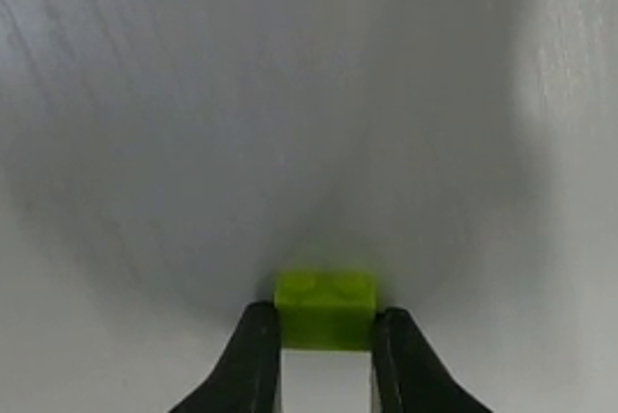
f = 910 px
> Could you tell me whether the green lego would fit into a gap 3cm wide? Answer yes or no.
yes
